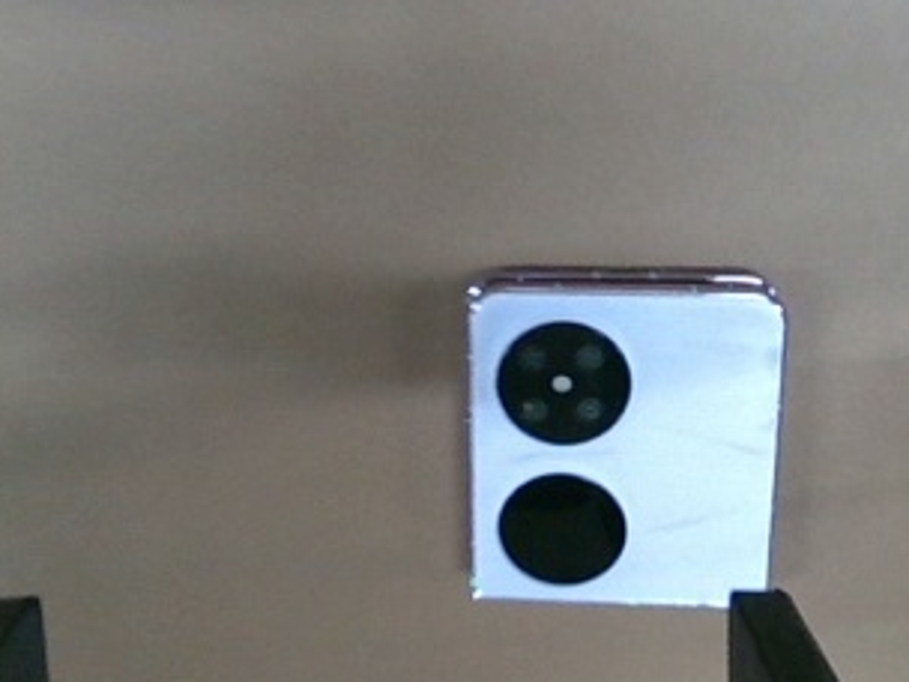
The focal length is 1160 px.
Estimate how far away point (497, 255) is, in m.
0.287
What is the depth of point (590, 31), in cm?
26.9
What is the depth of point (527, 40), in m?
0.271
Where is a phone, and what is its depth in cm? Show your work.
Pixel: (626, 387)
Endpoints: (620, 601), (628, 269)
Span in the image = sqrt((628 - 620)^2 + (601 - 269)^2) = 332 px
Real span ≈ 8.6 cm
Depth = focal length * real span / span in the image = 1160 * 8.6 / 332 = 30.0 cm
